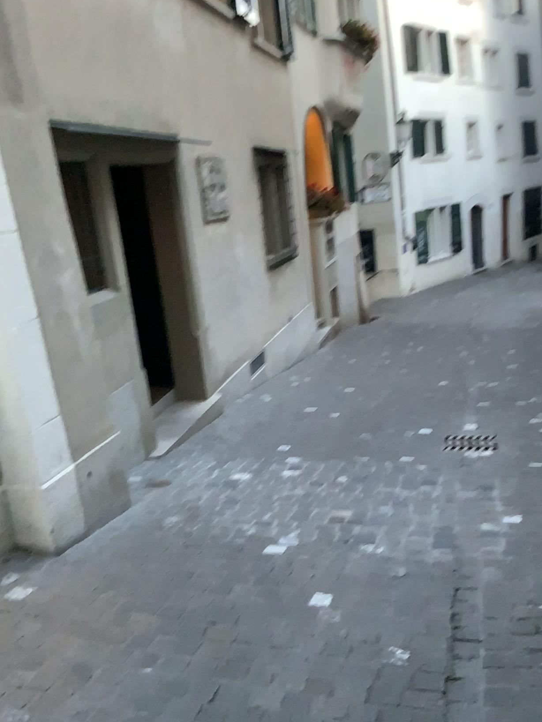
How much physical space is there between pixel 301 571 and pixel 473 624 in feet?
2.53

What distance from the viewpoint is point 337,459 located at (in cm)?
477

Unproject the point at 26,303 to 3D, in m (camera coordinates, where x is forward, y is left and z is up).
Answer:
(3.16, 1.10, 0.26)

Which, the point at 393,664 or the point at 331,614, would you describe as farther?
the point at 331,614

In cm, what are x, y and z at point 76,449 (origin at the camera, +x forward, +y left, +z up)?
(345, 96, -44)

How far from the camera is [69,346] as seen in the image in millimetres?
3451

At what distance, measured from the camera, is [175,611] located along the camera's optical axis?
268cm

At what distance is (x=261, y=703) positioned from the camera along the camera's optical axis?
6.90 ft

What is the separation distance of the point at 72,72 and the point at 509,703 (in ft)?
13.7

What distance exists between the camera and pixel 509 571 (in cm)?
289

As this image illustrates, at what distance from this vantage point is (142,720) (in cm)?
203

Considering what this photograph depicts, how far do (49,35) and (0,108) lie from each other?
1.46 metres

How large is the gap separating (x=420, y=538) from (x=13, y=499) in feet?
6.28

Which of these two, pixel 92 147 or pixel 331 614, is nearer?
pixel 331 614

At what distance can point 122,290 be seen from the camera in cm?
494

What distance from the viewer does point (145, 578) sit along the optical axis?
2.97 meters

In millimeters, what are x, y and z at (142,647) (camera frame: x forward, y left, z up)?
(2428, 447, -998)

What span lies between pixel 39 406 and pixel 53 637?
3.60ft

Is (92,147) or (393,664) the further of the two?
(92,147)

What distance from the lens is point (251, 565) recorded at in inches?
121

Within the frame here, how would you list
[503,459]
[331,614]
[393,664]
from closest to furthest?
[393,664] < [331,614] < [503,459]

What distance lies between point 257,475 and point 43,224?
6.75 ft

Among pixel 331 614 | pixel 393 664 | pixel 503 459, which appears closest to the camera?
pixel 393 664
